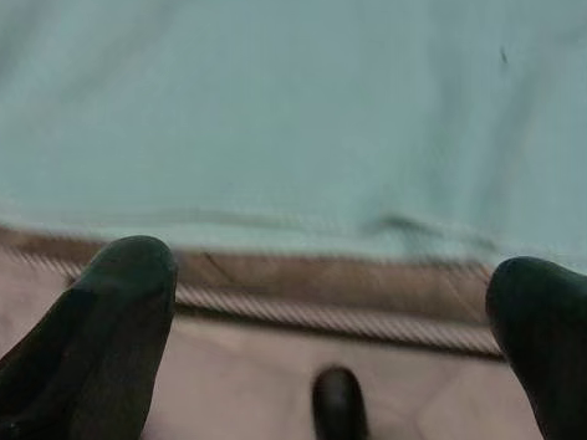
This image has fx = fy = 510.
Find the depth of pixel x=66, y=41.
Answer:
25.8 cm.
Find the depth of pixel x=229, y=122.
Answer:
24.7 cm.
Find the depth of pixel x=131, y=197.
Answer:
24.8 cm.
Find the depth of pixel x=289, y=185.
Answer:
24.2 cm.
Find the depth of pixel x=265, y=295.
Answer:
28.7 cm.
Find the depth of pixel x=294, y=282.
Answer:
26.6 cm.
